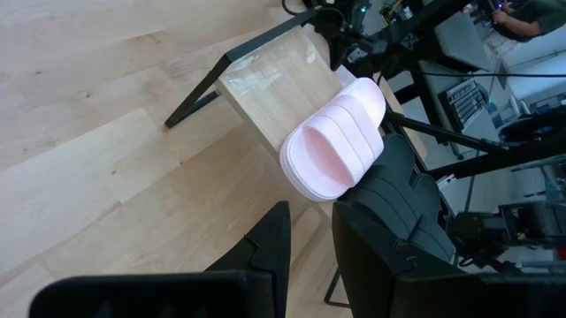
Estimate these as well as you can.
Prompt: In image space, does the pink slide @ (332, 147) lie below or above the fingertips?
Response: above

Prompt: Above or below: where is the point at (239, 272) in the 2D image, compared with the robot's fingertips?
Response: below

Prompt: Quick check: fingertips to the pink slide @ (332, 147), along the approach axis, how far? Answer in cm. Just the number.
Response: 20.9

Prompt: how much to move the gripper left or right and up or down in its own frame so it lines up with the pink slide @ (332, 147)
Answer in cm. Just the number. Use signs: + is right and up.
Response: (+4.2, -3.8)

